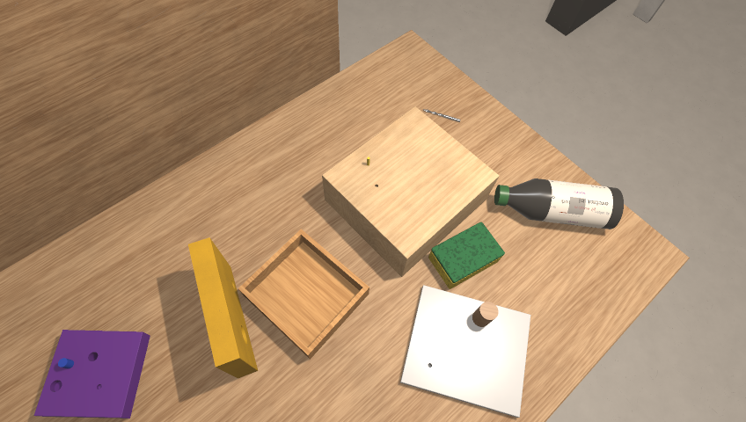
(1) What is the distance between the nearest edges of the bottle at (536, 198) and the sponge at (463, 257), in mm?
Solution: 41 mm
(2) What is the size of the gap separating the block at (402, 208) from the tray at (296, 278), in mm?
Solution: 50 mm
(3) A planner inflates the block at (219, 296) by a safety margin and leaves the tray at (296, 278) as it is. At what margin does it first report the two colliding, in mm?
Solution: 6 mm
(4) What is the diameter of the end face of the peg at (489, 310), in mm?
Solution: 23 mm
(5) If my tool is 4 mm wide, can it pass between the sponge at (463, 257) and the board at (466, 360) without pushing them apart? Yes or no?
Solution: yes
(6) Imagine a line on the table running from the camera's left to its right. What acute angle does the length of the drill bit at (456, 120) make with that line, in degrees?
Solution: 20°
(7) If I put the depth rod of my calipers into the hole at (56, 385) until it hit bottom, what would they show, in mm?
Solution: 9 mm
